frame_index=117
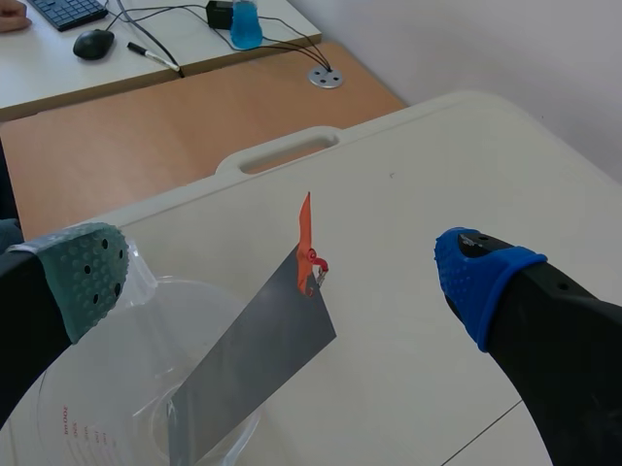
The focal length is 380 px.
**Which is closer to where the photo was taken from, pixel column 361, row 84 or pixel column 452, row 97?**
pixel column 452, row 97

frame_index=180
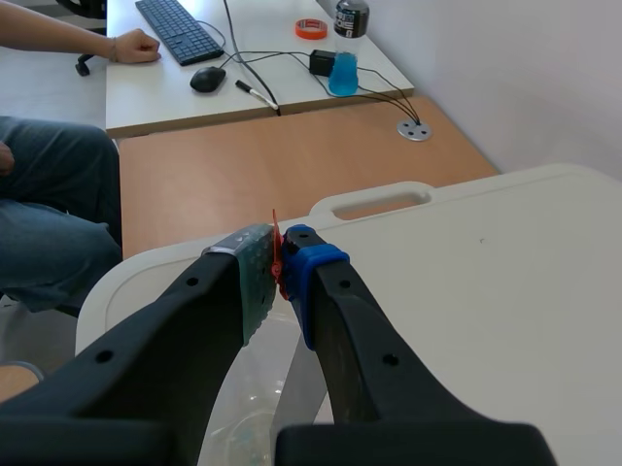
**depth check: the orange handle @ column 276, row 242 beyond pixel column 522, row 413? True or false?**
false

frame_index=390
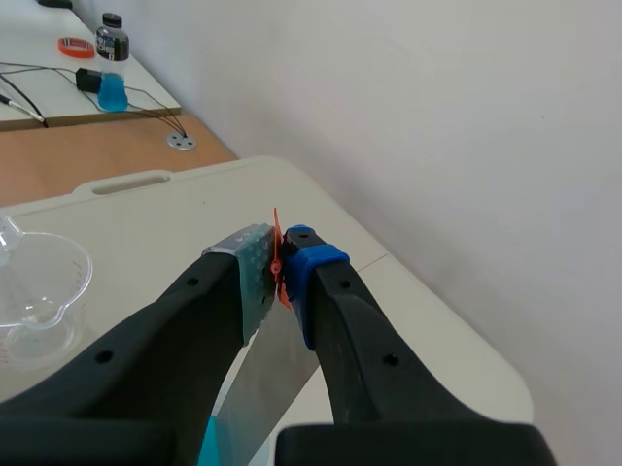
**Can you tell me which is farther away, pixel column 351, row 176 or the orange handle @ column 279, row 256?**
pixel column 351, row 176

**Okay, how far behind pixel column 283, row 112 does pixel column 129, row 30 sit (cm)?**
34.1 cm

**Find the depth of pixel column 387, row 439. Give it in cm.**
4.1 cm

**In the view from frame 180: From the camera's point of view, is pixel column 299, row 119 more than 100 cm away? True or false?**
false

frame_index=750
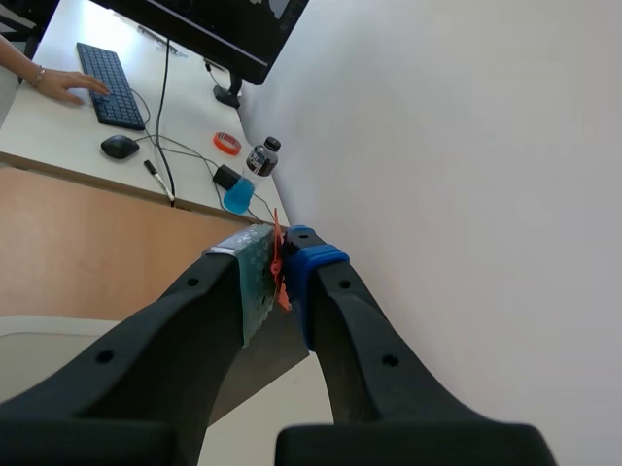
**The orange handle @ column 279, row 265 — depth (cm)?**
12.7 cm

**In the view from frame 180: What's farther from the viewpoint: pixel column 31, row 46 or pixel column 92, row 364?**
pixel column 31, row 46

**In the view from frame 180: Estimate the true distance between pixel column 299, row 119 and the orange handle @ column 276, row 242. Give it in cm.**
72.0 cm

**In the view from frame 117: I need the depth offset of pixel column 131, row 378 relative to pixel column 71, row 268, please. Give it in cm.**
14.4 cm

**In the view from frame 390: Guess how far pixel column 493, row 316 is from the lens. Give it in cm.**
64.4 cm

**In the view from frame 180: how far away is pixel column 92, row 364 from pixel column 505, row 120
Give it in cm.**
78.2 cm

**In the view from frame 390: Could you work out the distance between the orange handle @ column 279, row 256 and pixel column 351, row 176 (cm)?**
64.9 cm

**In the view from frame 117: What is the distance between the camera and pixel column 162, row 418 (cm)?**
22.0 cm

